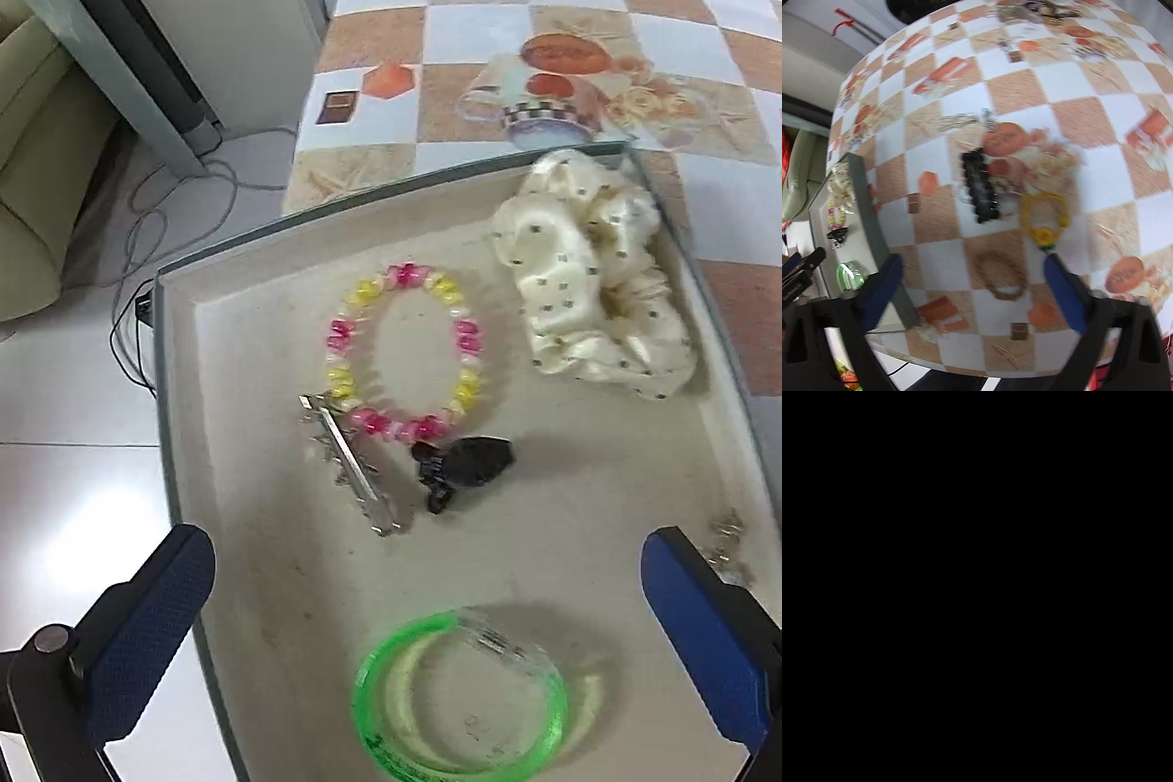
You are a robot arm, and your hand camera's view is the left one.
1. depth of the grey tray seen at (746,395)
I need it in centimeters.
Maybe 15cm.
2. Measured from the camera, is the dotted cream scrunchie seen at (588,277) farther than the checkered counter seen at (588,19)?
no
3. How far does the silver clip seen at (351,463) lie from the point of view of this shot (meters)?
Depth: 0.19m.
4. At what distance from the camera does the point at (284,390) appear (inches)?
About 8in from the camera.
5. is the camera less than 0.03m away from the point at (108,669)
no
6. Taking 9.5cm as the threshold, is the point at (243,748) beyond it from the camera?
yes
